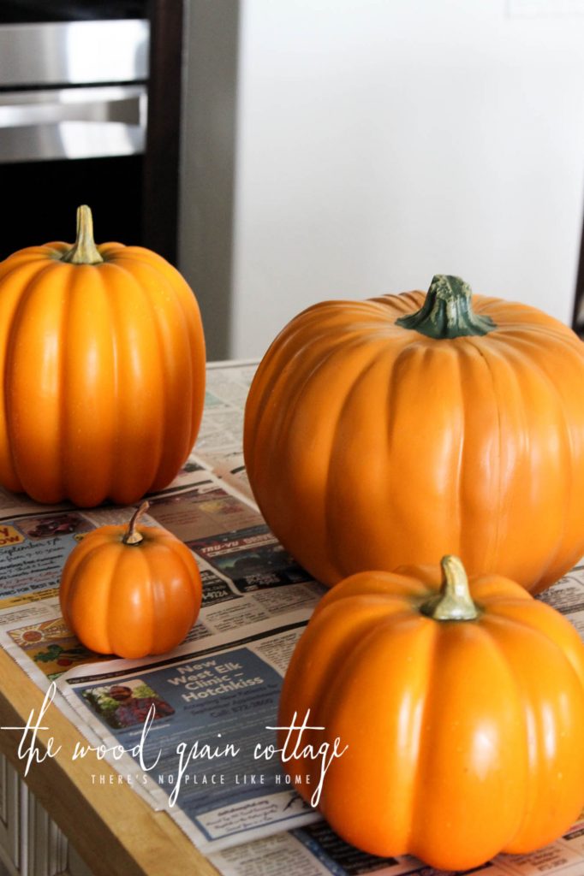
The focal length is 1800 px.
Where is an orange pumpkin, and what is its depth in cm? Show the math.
Position in the image: (131, 589)
Edges: (59, 594), (201, 584)
Apparent span = √((201 - 59)² + (594 - 584)²) = 142 px
Real span ≈ 10.1 cm
Depth = focal length × real span / apparent span = 1800 × 10.1 / 142 = 128.0 cm
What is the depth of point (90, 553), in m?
1.290
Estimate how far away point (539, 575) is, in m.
1.364
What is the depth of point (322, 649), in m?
1.104
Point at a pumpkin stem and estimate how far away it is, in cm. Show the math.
Position in the image: (447, 311)
Edges: (396, 320), (489, 316)
Apparent span = √((489 - 396)² + (320 - 316)²) = 93 px
Real span ≈ 7.0 cm
Depth = focal length × real span / apparent span = 1800 × 7.0 / 93 = 135.5 cm
